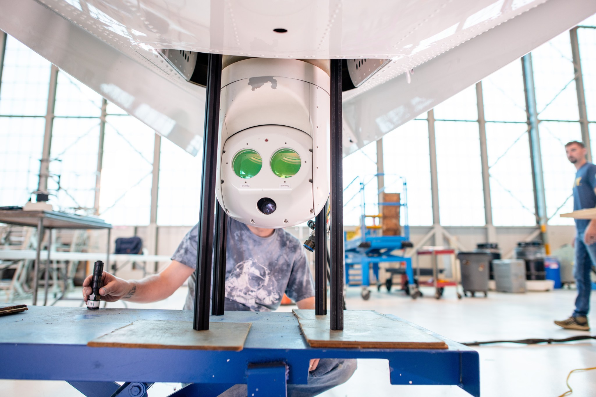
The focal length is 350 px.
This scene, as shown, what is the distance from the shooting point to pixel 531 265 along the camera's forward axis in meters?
7.16

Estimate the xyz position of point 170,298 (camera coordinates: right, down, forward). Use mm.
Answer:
(-1956, 1535, 5332)

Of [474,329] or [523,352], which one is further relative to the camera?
[474,329]

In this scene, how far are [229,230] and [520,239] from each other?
31.5 feet

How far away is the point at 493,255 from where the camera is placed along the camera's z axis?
7.73 metres

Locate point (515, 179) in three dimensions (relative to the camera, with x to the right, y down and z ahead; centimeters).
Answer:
(571, -51, 913)

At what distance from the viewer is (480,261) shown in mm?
5559

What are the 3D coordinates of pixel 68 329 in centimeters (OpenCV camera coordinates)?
(-51, 29, 78)

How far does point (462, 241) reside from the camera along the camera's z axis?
8.89 meters

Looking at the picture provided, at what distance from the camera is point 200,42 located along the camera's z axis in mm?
834

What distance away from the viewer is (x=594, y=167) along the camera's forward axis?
115 inches

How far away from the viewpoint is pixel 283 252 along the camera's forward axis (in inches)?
59.4

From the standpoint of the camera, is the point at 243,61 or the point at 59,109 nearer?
the point at 243,61

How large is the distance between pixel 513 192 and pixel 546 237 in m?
1.35

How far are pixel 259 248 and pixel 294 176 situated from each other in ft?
2.14

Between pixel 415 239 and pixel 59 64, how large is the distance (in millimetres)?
8699

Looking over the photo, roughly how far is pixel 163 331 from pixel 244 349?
0.21 metres

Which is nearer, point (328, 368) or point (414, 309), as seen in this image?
point (328, 368)

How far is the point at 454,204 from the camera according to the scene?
9.01m

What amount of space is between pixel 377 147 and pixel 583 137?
18.1ft

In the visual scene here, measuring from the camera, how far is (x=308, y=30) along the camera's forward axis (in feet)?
2.56

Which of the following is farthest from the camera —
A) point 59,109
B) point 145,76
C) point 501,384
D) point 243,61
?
point 59,109

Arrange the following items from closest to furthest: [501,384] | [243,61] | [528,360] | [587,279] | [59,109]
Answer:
1. [243,61]
2. [501,384]
3. [528,360]
4. [587,279]
5. [59,109]
